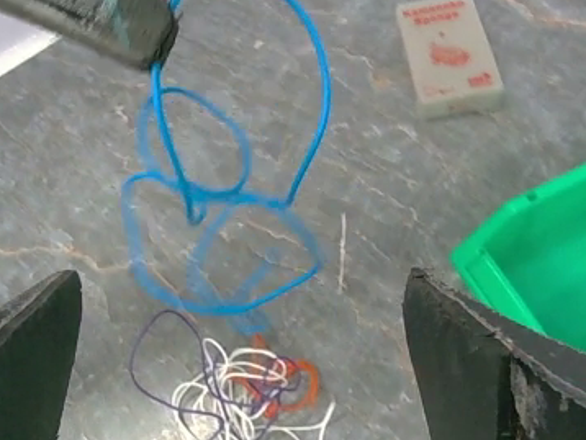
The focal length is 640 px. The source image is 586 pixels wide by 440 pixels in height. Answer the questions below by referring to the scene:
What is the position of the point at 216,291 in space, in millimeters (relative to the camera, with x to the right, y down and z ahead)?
(-63, 59, 522)

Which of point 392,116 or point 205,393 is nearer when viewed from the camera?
point 205,393

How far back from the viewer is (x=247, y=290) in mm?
519

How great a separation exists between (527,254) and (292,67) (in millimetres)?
269

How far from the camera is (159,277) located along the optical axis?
1.747ft

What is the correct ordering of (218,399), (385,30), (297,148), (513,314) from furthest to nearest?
(385,30) → (297,148) → (218,399) → (513,314)

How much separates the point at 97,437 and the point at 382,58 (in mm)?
410

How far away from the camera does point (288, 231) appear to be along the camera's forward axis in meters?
0.54

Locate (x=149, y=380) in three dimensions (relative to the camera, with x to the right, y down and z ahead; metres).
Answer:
(-0.113, 0.126, 0.498)

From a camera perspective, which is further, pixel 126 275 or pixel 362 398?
pixel 126 275

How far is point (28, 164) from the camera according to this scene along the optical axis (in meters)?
0.60

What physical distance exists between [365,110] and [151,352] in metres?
0.28

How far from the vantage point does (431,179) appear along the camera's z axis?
54.1 centimetres

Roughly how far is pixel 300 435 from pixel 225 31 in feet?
1.28

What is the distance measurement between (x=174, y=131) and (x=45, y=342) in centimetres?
48.7

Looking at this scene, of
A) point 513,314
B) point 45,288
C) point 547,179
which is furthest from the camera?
point 547,179

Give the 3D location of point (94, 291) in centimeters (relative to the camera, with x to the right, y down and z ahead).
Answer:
(-16.9, 6.1, 53.4)

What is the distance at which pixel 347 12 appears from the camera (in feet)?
2.05

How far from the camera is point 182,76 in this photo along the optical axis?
0.62m

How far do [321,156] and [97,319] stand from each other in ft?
0.78

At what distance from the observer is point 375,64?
1.952 ft

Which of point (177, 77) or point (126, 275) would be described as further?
point (177, 77)

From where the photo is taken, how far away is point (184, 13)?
0.65 m
